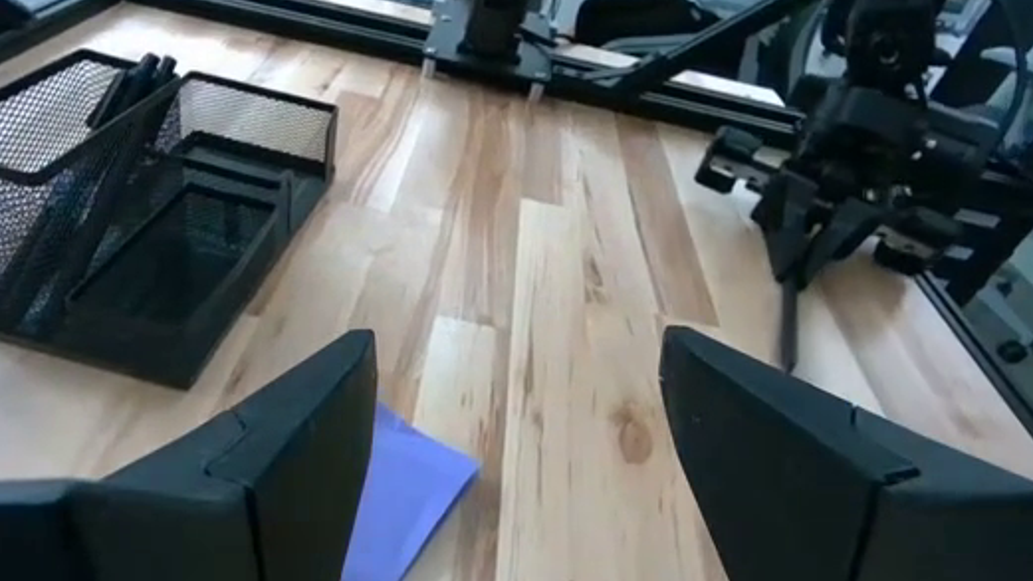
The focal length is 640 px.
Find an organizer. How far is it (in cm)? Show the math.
Location: (117, 225)
Edges: (69, 356), (131, 108)
Apparent span = sqrt((131 - 69)^2 + (356 - 108)^2) = 256 px
Physical span ≈ 11.7 cm
Distance from the camera = focal length * physical span / apparent span = 640 * 11.7 / 256 = 29.2 cm
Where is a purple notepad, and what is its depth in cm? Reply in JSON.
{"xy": [421, 472], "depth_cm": 28.6}
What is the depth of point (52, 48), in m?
0.529
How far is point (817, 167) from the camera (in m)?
0.454
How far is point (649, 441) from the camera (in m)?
0.326
